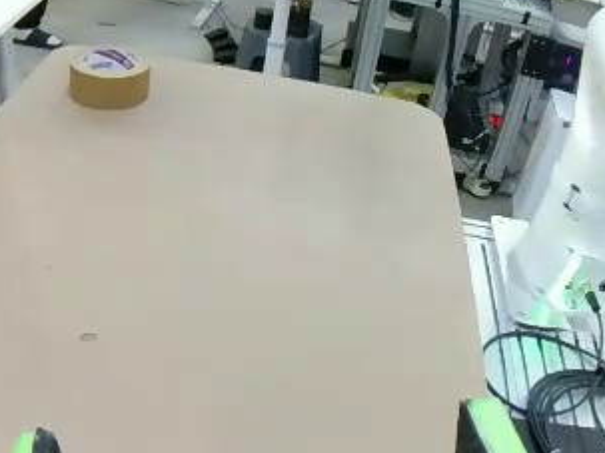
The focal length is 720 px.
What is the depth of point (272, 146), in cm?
89.9
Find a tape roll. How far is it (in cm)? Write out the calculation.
Location: (106, 78)
Opposite edges: (70, 79), (148, 79)
Size in the image = 148 − 70 = 78 px
Actual size ≈ 10.3 cm
Depth = focal length × actual size ÷ size in the image = 720 × 10.3 ÷ 78 = 95.1 cm
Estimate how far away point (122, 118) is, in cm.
91.6
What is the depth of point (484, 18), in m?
2.201
